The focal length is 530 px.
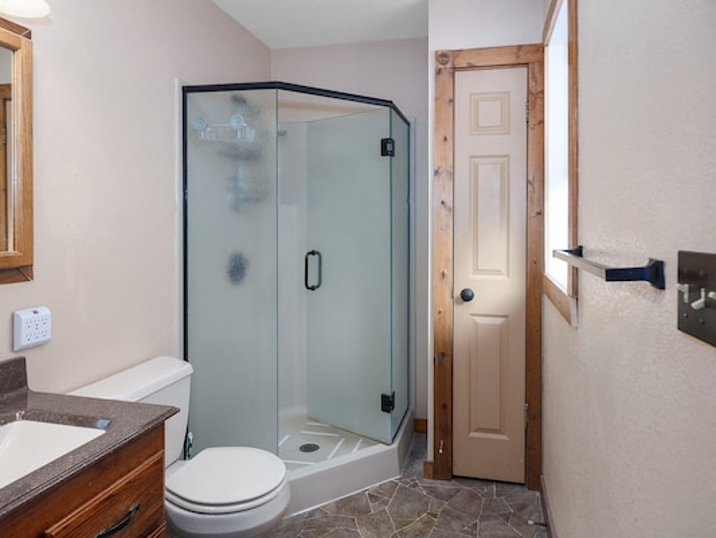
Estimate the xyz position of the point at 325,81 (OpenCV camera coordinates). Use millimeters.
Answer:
(-216, -1240, 3481)

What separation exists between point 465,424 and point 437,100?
1.69 m

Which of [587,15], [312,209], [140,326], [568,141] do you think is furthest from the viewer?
[312,209]

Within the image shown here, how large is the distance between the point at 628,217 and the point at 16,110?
5.42ft

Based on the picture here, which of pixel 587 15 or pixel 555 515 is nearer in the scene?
pixel 587 15

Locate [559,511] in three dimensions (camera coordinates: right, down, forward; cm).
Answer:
(77, 93, 206)

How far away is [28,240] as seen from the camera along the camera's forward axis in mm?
1577

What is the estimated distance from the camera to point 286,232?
308 centimetres

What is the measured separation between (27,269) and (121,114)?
0.74m

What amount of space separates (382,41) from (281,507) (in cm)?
279

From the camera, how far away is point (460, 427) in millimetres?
2825

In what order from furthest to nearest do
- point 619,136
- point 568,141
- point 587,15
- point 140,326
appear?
point 140,326 → point 568,141 → point 587,15 → point 619,136

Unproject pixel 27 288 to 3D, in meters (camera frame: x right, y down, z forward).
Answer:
(-1.03, 0.06, 1.60)

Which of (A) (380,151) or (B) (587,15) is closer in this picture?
(B) (587,15)

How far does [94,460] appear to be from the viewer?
42.6 inches

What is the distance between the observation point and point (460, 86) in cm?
273

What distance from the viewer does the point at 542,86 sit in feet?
8.57

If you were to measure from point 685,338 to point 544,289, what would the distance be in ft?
5.90

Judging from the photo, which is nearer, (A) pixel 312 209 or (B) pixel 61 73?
(B) pixel 61 73

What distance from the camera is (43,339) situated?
1643 mm

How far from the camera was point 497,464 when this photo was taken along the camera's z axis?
279cm

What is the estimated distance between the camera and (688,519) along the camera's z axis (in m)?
0.76

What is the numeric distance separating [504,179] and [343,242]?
0.98 metres
